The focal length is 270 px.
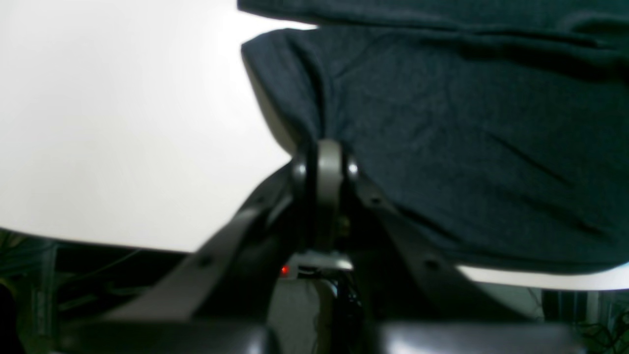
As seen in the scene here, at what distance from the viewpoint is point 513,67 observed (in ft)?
0.568

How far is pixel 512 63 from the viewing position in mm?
173

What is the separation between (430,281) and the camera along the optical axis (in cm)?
5.6

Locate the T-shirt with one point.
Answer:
(466, 123)

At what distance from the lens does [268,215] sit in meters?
0.079

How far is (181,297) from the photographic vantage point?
0.051 metres

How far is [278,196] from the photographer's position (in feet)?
0.280

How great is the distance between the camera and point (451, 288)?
54 millimetres
